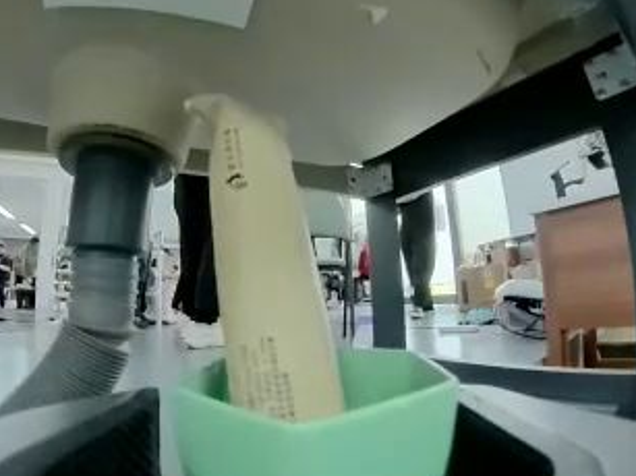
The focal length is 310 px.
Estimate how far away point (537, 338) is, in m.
1.129
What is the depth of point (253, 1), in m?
0.108
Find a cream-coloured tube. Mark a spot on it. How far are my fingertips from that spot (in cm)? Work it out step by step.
Where the fingertips would meet: pixel (331, 383), depth ~ 11.0 cm
Cream-coloured tube: pixel (264, 284), depth ~ 9.1 cm
Forward = object depth - fingertip depth = 9.1 - 11.0 = -1.9 cm
Right of the fingertips ~ -2.1 cm
Down from the fingertips ~ -4.0 cm
Straight-line distance = sqrt(forward**2 + right**2 + down**2) = sqrt((-1.9)**2 + (-2.1)**2 + (-4.0)**2) = 4.9 cm
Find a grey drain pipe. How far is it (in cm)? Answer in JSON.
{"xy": [108, 230], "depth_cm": 12.3}
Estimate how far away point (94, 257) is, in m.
0.121
